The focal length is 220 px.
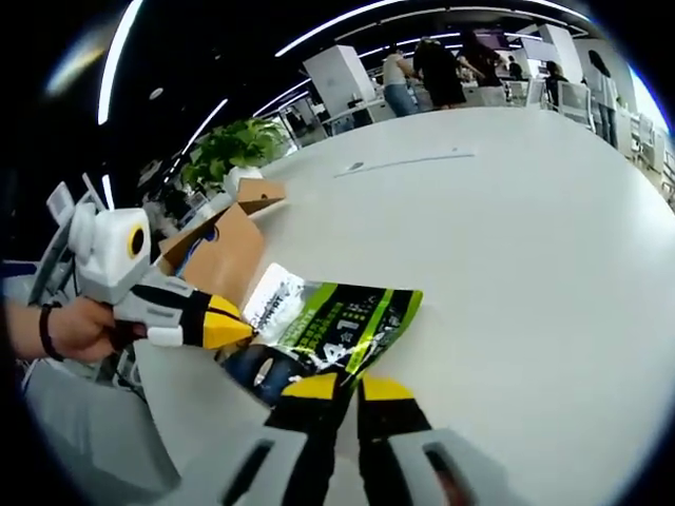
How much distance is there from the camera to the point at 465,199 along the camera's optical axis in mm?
223

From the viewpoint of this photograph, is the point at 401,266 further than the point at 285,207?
No

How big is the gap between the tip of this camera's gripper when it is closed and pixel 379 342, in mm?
15

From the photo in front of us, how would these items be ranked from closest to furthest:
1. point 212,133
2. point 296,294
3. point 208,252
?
point 296,294 → point 208,252 → point 212,133

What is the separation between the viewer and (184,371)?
21.7 centimetres

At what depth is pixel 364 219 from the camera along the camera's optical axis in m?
0.28

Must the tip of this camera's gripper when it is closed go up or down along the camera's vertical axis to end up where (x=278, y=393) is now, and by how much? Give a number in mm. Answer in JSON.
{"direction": "down", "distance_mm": 27}

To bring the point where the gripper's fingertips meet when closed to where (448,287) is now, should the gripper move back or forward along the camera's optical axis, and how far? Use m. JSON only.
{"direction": "forward", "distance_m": 0.031}

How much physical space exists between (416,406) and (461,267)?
125 mm

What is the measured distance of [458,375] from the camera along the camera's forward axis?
0.366ft

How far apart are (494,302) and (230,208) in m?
0.33

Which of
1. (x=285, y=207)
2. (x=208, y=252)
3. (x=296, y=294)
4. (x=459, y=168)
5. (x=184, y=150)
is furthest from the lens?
(x=184, y=150)

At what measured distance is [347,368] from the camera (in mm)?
123

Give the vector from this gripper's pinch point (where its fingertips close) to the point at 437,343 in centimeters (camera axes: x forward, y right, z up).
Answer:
(0.6, 4.8, 0.8)

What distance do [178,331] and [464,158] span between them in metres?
0.43

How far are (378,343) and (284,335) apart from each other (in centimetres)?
7.3

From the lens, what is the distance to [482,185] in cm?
22.9

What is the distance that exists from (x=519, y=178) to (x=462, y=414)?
0.28 meters

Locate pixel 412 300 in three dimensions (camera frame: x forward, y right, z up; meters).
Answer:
(0.144, 0.044, -0.020)

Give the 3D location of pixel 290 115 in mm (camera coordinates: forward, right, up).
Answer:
(4845, -1541, 4276)

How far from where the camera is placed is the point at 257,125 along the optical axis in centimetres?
58.1

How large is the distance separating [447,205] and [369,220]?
0.10m

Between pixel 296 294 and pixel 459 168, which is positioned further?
pixel 459 168

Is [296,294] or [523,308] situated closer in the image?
[523,308]

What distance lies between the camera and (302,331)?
0.15 m

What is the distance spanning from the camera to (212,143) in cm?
51.8

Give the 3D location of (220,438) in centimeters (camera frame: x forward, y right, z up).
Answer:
(13.4, -11.4, -15.1)
